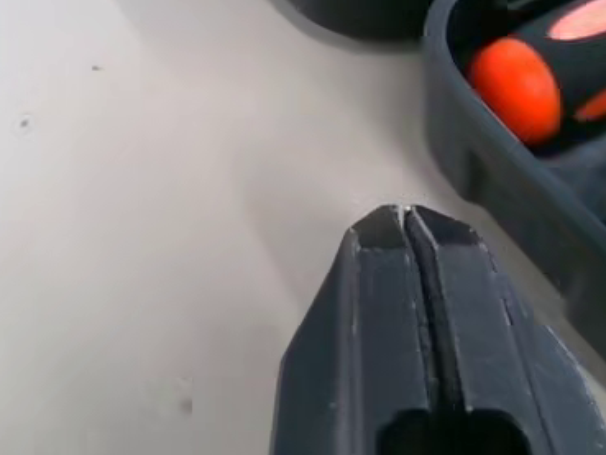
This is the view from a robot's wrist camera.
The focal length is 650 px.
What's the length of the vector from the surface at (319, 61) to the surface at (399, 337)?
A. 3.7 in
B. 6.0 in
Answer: A.
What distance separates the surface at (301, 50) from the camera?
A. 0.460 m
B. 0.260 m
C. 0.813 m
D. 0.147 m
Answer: D.
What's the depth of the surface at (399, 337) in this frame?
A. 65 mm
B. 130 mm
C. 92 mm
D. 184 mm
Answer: A.
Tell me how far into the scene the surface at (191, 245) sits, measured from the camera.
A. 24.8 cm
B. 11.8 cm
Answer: B.
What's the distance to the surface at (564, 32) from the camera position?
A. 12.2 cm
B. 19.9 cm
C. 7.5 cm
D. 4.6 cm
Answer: A.
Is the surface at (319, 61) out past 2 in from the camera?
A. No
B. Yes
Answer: B.
